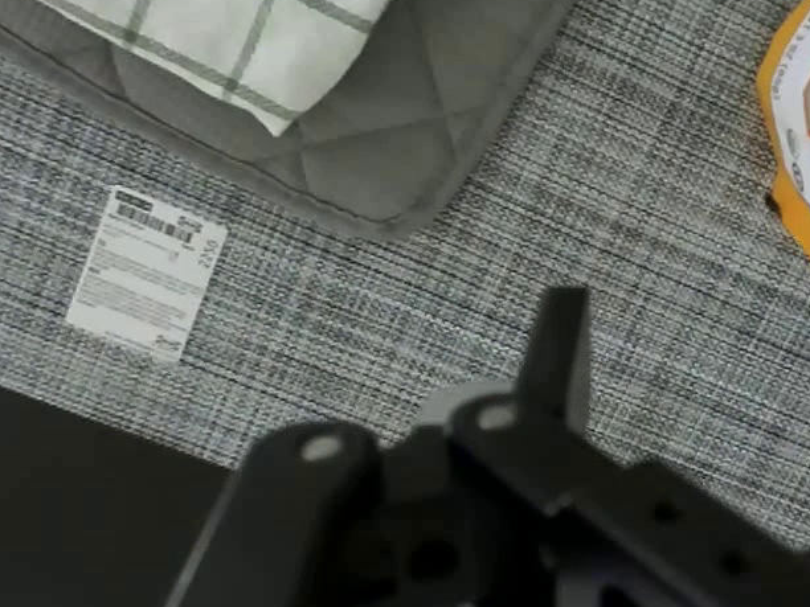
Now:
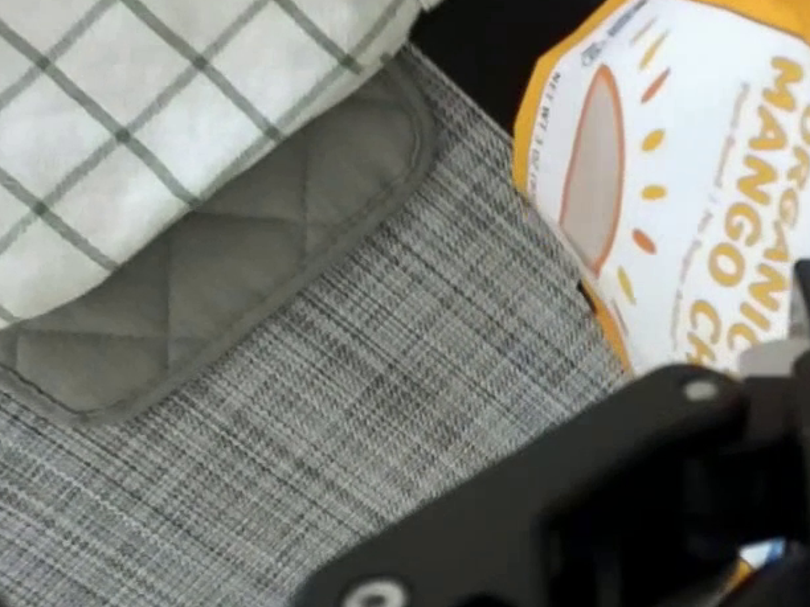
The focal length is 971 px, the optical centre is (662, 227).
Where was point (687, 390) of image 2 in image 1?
on the gripper
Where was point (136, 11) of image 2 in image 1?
out of view
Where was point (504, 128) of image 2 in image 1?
out of view
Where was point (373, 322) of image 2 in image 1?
[647, 43]
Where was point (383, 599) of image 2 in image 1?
on the gripper
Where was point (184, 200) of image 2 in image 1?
out of view
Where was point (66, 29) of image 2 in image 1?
out of view
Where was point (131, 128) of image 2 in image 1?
out of view
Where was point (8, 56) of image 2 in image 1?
out of view
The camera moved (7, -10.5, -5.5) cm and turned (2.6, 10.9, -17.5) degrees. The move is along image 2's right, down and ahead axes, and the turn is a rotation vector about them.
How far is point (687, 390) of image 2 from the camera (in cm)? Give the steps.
In image 1: it moves with the camera, so can't triangulate
Estimated depth ≈ 12.0 cm
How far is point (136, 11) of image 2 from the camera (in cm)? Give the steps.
In image 1: out of view, so can't triangulate
Estimated depth ≈ 35.2 cm
